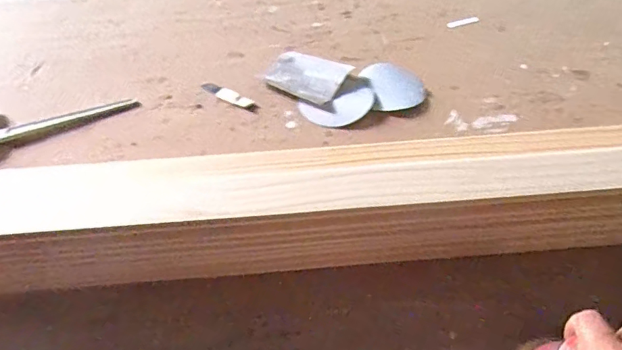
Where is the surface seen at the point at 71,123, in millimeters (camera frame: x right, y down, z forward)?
(-367, -79, 713)

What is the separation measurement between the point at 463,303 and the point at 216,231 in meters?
0.39

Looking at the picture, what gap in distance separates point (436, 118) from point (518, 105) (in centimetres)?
13.6

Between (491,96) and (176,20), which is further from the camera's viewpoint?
(176,20)

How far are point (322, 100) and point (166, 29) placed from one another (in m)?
0.37

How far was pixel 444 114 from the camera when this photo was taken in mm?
727

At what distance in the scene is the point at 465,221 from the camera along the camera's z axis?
492 mm

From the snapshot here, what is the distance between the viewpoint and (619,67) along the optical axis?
0.83m

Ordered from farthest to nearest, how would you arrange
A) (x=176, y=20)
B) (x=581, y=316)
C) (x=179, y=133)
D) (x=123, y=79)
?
(x=176, y=20), (x=123, y=79), (x=179, y=133), (x=581, y=316)

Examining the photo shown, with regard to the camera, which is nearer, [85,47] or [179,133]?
[179,133]

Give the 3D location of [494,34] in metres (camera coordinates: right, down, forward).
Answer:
(0.351, -0.268, 0.886)

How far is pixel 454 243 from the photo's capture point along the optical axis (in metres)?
0.52

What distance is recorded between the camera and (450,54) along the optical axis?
841mm

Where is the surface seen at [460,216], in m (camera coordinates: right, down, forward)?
(0.156, 0.044, 0.484)

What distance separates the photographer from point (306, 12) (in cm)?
94.6

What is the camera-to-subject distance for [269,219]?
46.0 centimetres

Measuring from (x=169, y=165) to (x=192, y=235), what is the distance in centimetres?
20.6

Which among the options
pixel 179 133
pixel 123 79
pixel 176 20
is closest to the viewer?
pixel 179 133

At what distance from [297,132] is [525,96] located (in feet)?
1.24

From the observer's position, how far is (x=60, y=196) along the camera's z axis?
0.67 metres

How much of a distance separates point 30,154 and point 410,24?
707mm

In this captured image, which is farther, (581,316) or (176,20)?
(176,20)

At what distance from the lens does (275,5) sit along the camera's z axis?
958mm
